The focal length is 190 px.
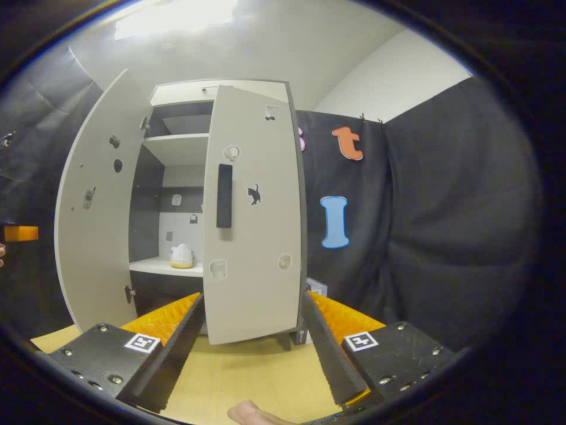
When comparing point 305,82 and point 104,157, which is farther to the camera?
point 305,82

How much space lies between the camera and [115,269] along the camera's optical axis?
0.308 m

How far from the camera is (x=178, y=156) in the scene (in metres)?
0.629

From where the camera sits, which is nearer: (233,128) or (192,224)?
(233,128)

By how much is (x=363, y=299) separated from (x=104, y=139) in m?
1.502

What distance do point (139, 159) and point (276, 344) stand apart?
852 millimetres

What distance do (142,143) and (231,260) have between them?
0.529 metres

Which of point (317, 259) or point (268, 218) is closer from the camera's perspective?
point (268, 218)

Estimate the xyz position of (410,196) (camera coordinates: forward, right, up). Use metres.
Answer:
(0.986, 0.805, 0.113)

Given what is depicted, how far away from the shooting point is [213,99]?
0.523 meters

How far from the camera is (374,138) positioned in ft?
3.749

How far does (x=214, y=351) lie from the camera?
41.6cm

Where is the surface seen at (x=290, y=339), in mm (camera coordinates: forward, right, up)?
(466, 43, -446)

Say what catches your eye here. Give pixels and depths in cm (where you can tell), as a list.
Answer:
- light wooden counter (240, 366)
- tall white wooden shoe cabinet (181, 91): 49.1 cm

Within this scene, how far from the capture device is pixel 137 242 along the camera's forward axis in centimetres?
46.6

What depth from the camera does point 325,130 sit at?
3.657 feet

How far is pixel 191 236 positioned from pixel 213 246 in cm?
43.9

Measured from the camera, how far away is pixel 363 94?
138.5cm
